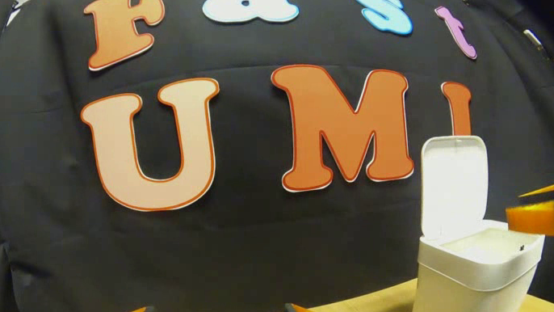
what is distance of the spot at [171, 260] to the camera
0.458 meters.
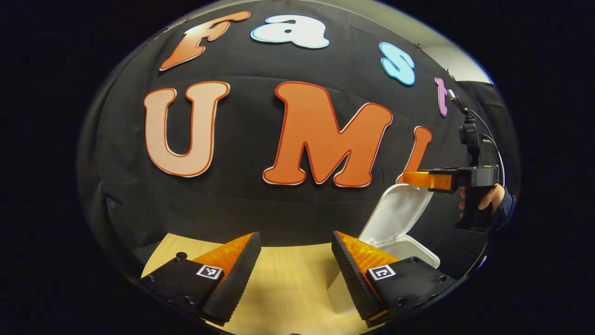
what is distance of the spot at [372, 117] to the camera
0.377 meters.
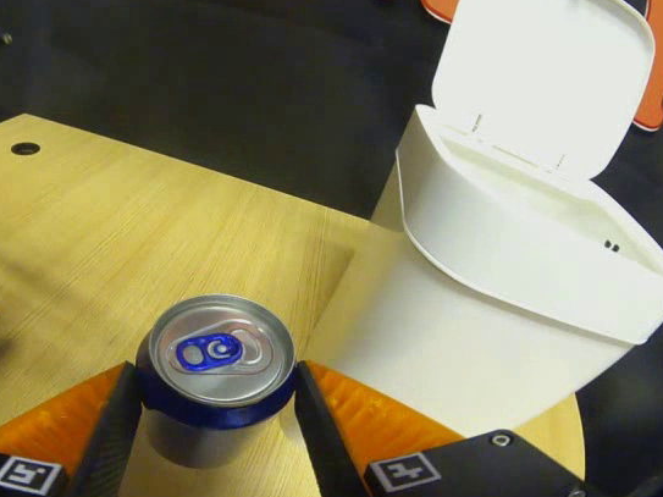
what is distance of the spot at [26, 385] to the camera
0.220 meters.
